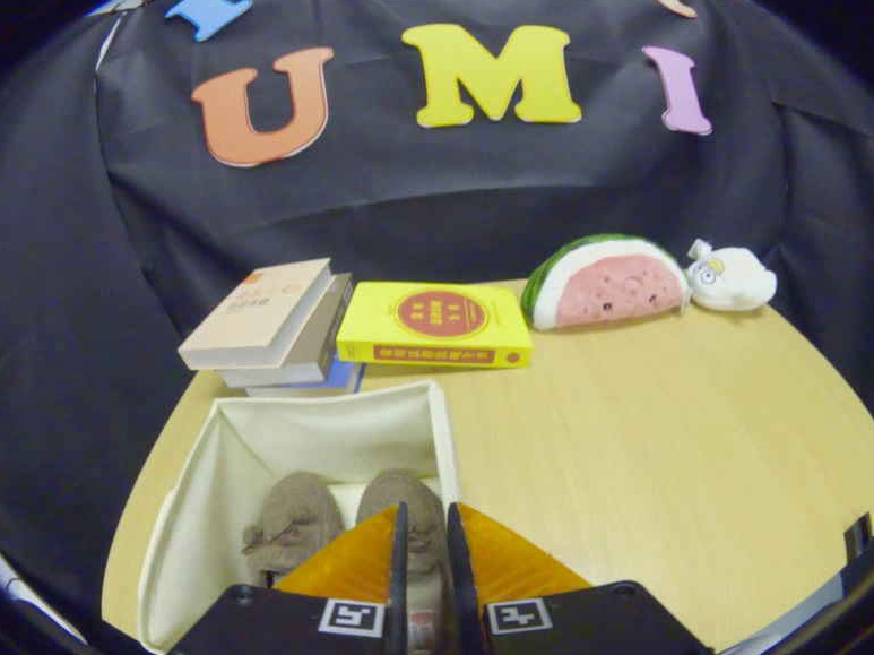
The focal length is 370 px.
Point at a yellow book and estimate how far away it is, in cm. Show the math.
Location: (418, 322)
Endpoints: (342, 320), (526, 328)
Apparent span = sqrt((526 - 342)^2 + (328 - 320)^2) = 184 px
Physical span ≈ 25.9 cm
Depth = focal length * physical span / apparent span = 370 * 25.9 / 184 = 52.1 cm
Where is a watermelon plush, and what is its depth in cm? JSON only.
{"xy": [609, 277], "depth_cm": 50.2}
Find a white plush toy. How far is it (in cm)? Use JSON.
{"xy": [729, 281], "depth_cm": 49.2}
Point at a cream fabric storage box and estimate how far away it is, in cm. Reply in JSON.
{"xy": [348, 436], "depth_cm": 27.4}
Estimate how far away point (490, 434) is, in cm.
39.2
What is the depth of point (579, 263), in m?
0.510
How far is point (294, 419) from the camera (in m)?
0.265
